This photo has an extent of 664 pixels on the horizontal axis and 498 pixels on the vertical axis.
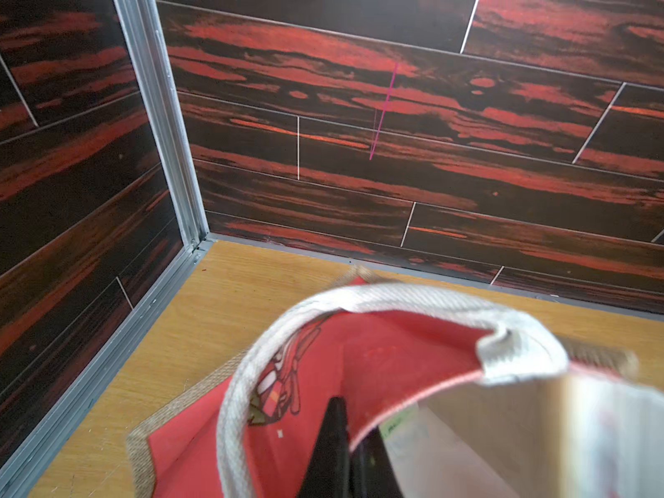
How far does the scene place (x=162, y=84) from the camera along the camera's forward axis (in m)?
0.453

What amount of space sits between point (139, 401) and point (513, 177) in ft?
2.090

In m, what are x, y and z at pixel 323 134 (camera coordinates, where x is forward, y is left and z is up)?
(0.466, 0.013, 0.177)

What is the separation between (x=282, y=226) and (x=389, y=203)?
22.9 centimetres

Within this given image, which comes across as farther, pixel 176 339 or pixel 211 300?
pixel 211 300

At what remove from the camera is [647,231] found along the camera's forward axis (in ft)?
1.547

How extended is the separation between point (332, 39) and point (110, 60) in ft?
0.987

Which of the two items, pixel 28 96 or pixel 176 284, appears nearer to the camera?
pixel 28 96

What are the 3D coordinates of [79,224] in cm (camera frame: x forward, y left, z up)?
(39.4, 34.1, 3.0)

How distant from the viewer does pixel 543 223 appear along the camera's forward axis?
0.492 m

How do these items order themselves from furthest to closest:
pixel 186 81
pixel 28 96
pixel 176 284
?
pixel 176 284, pixel 186 81, pixel 28 96

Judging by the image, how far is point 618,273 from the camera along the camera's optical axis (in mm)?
531

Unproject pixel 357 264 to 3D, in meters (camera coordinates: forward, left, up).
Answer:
(0.600, -0.057, -0.032)

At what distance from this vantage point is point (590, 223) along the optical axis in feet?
1.569

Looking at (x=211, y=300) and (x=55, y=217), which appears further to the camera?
(x=211, y=300)

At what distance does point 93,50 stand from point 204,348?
0.398 m

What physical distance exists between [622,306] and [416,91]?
0.631 meters

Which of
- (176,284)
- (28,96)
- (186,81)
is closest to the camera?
(28,96)

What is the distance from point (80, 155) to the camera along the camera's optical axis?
0.377m

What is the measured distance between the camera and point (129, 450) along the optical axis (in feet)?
1.109

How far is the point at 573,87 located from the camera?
369 millimetres

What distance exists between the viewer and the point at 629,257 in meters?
0.506

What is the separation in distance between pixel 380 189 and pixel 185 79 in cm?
35.7
